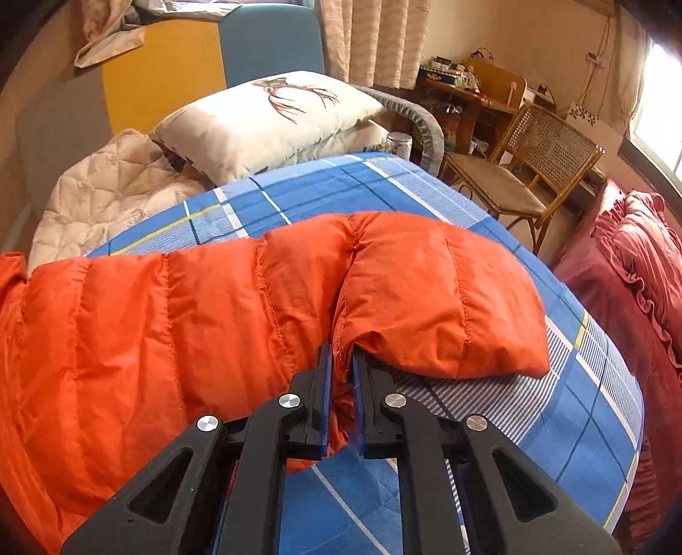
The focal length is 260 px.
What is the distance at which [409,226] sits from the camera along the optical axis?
16.4cm

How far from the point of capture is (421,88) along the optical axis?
3.678 ft

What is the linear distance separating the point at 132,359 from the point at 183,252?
8.3cm

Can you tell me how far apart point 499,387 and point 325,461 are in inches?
4.70

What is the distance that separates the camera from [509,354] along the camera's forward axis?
11.1 centimetres

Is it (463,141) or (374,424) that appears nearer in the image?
(374,424)

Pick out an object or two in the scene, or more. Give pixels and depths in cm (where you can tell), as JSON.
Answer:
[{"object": "bed", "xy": [554, 410]}, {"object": "pillow", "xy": [273, 115], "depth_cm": 45.3}]

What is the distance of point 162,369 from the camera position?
11.2 cm

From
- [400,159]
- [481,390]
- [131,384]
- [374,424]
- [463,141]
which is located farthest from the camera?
[463,141]

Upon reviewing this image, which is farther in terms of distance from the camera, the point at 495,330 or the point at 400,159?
the point at 400,159

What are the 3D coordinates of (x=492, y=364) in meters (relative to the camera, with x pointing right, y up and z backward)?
(0.076, -0.040, -0.114)

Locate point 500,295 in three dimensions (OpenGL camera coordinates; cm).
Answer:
(9.0, -0.6, -13.1)

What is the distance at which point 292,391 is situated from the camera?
85 millimetres

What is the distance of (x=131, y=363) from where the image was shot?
107 mm

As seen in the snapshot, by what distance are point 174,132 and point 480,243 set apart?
1.925ft

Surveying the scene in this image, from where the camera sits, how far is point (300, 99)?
49.8cm

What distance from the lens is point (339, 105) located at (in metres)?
0.543

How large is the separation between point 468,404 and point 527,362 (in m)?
0.045
